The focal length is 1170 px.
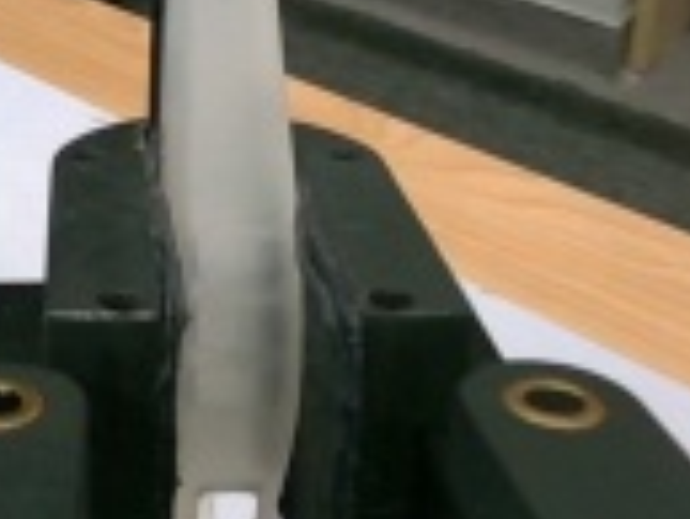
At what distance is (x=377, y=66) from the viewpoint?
1691 millimetres

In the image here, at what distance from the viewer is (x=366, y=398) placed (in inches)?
3.17

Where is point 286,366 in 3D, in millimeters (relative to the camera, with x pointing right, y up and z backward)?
(-5, -8, -86)

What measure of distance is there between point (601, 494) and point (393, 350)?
1.7cm

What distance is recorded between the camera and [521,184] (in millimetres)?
542

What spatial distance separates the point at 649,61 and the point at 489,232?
3.930 ft

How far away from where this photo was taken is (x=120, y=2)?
1731 mm

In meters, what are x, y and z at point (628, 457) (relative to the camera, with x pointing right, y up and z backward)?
(0.016, -0.011, -0.072)

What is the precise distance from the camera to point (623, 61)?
163.0 cm

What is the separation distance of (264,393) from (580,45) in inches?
63.67

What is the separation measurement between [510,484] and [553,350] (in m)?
0.377

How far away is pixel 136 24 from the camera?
2.133ft

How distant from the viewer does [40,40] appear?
640mm

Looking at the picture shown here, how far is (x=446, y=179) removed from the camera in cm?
54.7

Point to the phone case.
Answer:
[221, 173]
